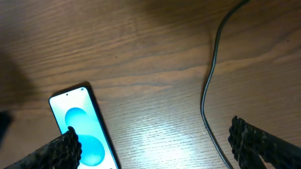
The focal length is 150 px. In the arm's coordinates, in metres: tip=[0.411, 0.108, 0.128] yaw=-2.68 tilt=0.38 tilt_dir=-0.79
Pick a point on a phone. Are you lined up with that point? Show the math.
Phone: pixel (86, 129)
Spot straight below the gripper: (160, 101)
Error right in the picture ≈ -0.116 m
Error up in the picture ≈ -0.047 m
Picture right, in the arm's axes = (cos(yaw), sin(yaw)) = (cos(-2.68), sin(-2.68)) = (-0.895, -0.445)
Picture up, in the arm's axes = (-sin(yaw), cos(yaw)) = (0.445, -0.895)
Move = error right × picture right + error up × picture up = -0.116 × (-0.895, -0.445) + (-0.047) × (0.445, -0.895) = (0.083, 0.094) m
Goal = tip + move = (0.411, 0.108) + (0.083, 0.094) = (0.494, 0.202) m
Length of the move = √(0.083² + 0.094²) = 0.125 m
Lined up (within 0.02 m)? 0.125 ≥ 0.02, so no
